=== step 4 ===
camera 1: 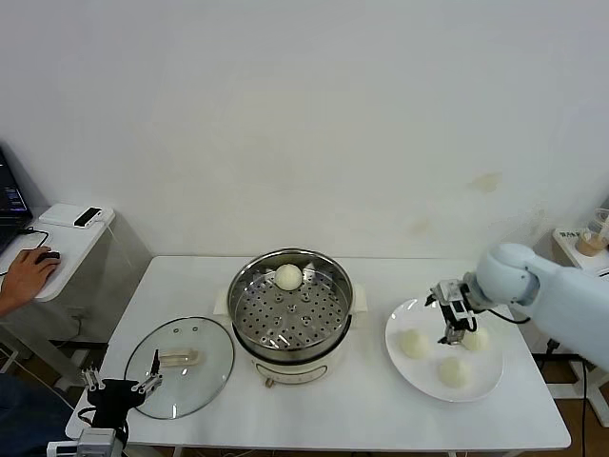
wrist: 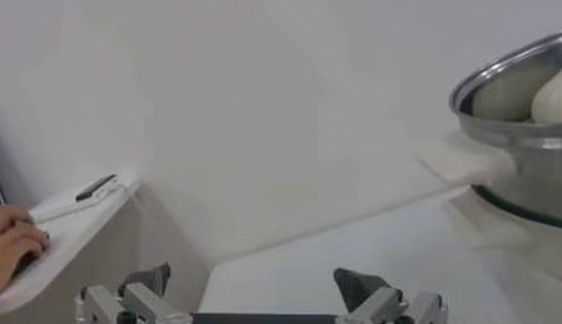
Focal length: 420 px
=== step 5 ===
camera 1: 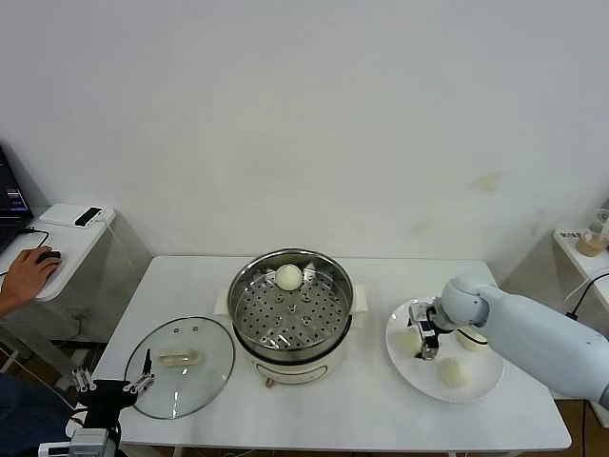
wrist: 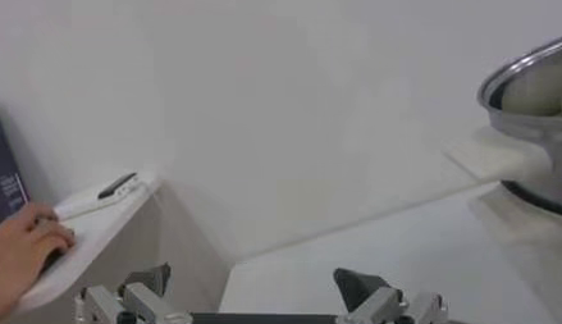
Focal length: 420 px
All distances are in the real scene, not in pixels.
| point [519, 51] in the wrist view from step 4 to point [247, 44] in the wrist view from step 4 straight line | 35.7 cm |
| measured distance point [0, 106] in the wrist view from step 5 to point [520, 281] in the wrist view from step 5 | 82.9 cm |
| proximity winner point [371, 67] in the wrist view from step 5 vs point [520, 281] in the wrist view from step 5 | Point [520, 281] in the wrist view from step 5 |
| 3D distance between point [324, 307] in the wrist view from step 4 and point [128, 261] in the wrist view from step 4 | 41.5 cm |
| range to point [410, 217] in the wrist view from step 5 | 68.6 cm |
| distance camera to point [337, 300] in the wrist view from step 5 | 56.3 cm |
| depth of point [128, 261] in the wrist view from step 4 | 77.5 cm |
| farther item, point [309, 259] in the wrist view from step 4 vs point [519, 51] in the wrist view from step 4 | Point [309, 259] in the wrist view from step 4 |
